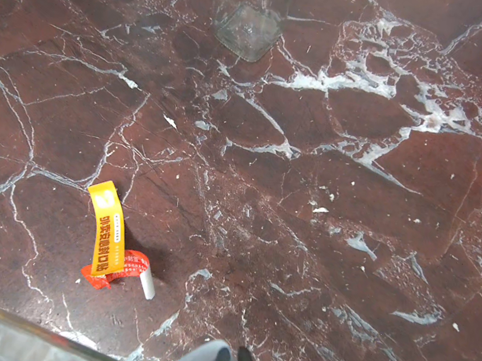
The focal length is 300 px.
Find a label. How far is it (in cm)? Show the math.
Position in the image: (107, 262)
Endpoints: (105, 182), (108, 273)
Size in the image = sqrt((108 - 105)**2 + (273 - 182)**2) = 91 px
Actual size ~ 6.8 cm
Depth = focal length * actual size / size in the image = 300 * 6.8 / 91 = 22.4 cm
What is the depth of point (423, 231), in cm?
23.8
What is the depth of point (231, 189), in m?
0.243
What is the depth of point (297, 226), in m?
0.237
